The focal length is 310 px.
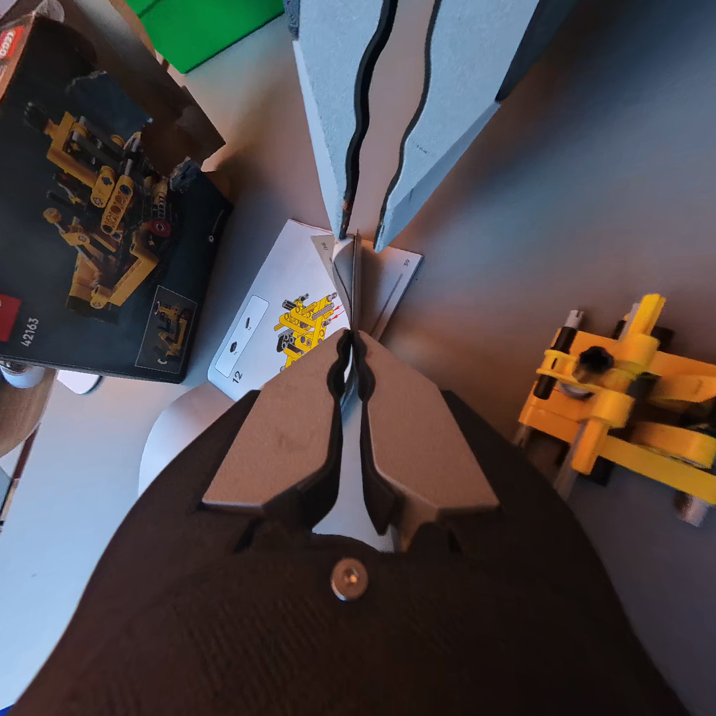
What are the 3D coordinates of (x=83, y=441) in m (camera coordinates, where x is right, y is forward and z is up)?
(-0.238, 0.265, -0.072)

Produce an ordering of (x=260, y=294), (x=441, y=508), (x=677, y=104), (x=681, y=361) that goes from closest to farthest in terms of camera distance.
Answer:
(x=441, y=508) < (x=681, y=361) < (x=677, y=104) < (x=260, y=294)

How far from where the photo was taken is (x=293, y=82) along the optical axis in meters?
0.241

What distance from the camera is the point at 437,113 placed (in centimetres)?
10.1

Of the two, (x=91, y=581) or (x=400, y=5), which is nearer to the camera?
(x=91, y=581)

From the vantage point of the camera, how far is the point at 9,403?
0.617ft

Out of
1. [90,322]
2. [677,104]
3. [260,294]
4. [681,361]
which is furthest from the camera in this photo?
[260,294]

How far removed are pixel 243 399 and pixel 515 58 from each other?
0.125m

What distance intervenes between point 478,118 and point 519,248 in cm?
5.9

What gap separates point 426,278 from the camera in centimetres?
15.7

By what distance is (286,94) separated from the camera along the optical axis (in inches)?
9.50

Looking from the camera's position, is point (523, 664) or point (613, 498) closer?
point (523, 664)

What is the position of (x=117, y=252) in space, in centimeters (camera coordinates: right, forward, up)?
(-13.3, 17.1, 5.8)

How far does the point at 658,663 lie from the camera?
0.095 m

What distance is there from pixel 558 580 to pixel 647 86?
0.622 feet

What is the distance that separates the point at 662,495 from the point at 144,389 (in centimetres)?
30.2

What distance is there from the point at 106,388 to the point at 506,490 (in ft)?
1.044

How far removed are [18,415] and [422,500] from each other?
0.259 meters

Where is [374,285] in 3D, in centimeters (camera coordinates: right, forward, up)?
(0.9, 16.9, 3.9)

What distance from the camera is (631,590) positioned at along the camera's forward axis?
101 mm

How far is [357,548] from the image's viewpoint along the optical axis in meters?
0.140

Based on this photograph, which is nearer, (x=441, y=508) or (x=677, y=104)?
(x=441, y=508)

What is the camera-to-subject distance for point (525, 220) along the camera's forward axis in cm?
14.2
